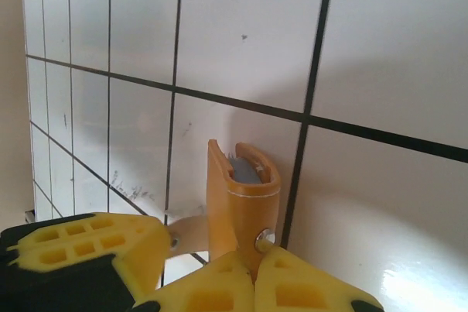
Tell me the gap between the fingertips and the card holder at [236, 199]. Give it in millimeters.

I estimate 23 millimeters.

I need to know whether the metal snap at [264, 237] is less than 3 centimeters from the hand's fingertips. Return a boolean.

true

